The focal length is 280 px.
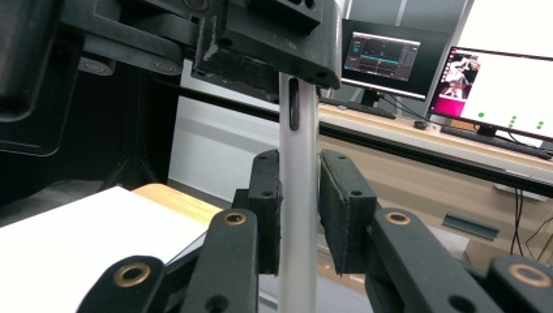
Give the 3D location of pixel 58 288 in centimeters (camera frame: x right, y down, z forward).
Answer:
(-23.9, 14.6, 30.8)

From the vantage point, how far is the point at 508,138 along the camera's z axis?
1.466m

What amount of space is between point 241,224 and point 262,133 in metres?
1.443

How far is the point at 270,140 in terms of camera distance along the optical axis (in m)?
1.495

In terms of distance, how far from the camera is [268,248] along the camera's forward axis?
2.92 inches

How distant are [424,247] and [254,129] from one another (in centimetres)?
146.8

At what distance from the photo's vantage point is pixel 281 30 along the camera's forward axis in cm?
6.9

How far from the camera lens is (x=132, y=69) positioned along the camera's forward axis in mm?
1294

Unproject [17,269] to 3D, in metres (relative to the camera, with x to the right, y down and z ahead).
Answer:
(-0.295, 0.129, 0.322)

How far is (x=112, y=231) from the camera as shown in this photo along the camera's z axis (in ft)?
1.355

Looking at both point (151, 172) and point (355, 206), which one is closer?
point (355, 206)

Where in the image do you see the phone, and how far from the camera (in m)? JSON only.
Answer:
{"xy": [299, 162], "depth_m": 0.083}

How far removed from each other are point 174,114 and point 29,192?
2.286 ft

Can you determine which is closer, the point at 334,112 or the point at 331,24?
the point at 331,24

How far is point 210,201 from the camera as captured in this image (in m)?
1.687

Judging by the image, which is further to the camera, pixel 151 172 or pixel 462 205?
pixel 151 172

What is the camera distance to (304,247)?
83 millimetres

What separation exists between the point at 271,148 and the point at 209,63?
1.424 meters
